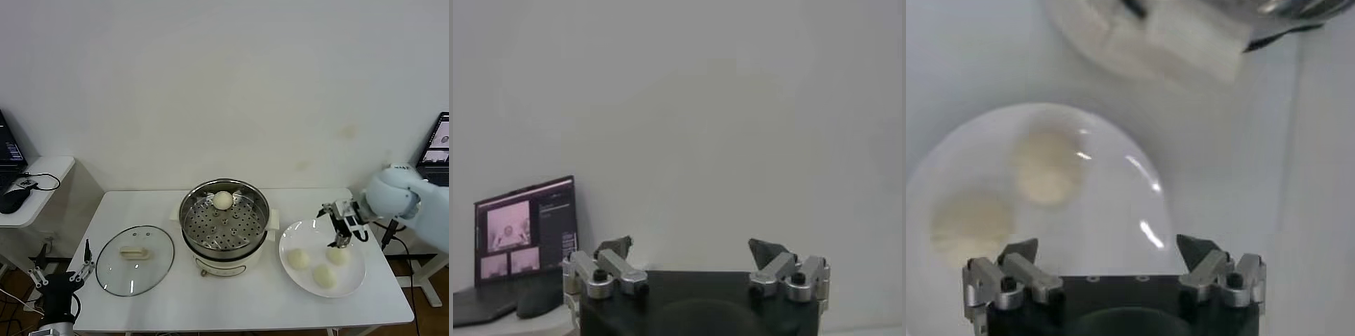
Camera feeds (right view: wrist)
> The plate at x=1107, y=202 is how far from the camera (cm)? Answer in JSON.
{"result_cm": 42.5}
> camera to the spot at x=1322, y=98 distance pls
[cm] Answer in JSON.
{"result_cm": 54.1}
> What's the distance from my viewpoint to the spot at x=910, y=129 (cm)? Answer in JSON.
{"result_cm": 33.4}
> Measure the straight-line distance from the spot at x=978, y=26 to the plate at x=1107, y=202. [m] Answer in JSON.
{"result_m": 0.252}
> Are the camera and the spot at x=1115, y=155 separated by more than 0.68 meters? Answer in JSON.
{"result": false}
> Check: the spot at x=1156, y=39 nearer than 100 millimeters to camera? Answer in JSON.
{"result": false}
